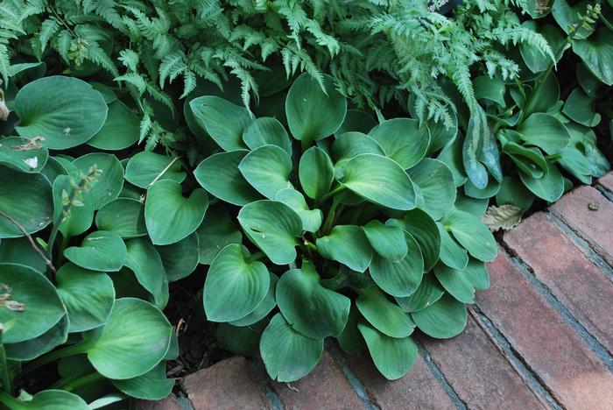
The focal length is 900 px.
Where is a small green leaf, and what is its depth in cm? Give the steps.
Pixel: (234, 285)
Edges: (219, 321), (248, 250)
Span in pixels = sqrt((248 - 219)^2 + (321 - 250)^2) = 77 px
Real span ≈ 8.0 cm
Distance = focal length * real span / span in pixels = 900 * 8.0 / 77 = 93.5 cm
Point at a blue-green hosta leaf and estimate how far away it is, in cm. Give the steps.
Pixel: (61, 113)
Edges: (14, 108), (106, 115)
Span in pixels = sqrt((106 - 14)^2 + (115 - 108)^2) = 92 px
Real span ≈ 10.1 cm
Distance = focal length * real span / span in pixels = 900 * 10.1 / 92 = 98.8 cm
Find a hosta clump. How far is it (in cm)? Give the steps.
Pixel: (334, 233)
Edges: (190, 104), (461, 330)
Span in pixels = sqrt((461 - 190)^2 + (330 - 104)^2) = 353 px
Real span ≈ 39.5 cm
Distance = focal length * real span / span in pixels = 900 * 39.5 / 353 = 100.7 cm
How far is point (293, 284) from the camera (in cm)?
97.3
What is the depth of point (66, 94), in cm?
98.6
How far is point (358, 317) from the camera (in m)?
1.01
